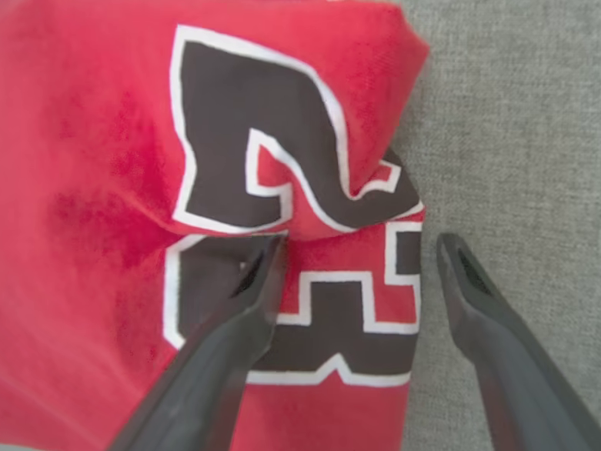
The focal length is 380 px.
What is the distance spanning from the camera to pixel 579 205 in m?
0.079

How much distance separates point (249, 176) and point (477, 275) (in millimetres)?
55

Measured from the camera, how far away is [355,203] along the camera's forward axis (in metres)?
0.084

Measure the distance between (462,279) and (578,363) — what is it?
0.038m

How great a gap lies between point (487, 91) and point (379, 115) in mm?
33

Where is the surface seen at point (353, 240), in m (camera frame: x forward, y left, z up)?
(0.096, -0.013, -0.004)

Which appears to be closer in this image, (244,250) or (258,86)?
(258,86)

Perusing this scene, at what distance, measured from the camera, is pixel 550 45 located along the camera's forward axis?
7.8 centimetres

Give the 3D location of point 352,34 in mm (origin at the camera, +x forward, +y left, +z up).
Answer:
(71, -10, 37)

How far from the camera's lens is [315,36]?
0.237 ft

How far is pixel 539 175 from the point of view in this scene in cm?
8.2

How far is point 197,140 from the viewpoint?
8.7 centimetres

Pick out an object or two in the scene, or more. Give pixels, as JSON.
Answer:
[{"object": "garment", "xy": [36, 198]}]

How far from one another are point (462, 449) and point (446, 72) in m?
0.100

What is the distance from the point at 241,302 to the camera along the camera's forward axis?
8.3 cm

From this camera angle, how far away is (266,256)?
0.093 metres

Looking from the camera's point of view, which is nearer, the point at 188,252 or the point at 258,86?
the point at 258,86
